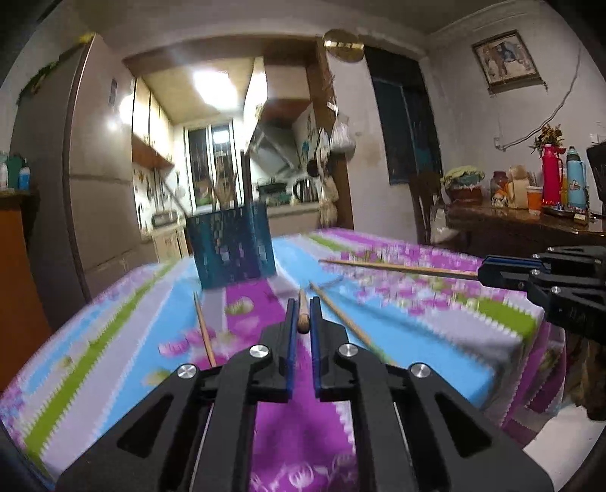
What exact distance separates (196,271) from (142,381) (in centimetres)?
39.0

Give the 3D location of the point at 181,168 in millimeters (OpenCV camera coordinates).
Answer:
(-1849, -1230, 2986)

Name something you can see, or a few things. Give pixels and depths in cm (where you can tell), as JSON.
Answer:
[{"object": "blue slotted utensil holder", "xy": [231, 248], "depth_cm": 38.5}, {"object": "wooden chopstick", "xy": [302, 316]}, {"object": "flowered tablecloth", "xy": [114, 341], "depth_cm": 21.6}]

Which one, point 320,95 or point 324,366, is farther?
point 320,95

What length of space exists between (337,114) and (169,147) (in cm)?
244.2

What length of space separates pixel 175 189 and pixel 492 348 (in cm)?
368.4

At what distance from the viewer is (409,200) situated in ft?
5.54

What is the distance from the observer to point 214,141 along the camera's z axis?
10.428 feet

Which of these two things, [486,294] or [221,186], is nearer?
[486,294]

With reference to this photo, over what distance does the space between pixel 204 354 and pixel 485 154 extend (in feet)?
7.79

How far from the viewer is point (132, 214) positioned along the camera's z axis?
3.146 ft

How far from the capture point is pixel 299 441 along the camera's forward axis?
102mm

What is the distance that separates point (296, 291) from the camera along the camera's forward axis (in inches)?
13.09

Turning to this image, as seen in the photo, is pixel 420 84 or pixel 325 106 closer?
pixel 325 106

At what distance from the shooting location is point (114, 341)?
0.704ft

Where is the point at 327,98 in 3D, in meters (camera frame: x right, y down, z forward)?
(0.157, -1.047, 1.355)

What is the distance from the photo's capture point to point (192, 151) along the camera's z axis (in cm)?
307.3

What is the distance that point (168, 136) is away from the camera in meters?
2.50
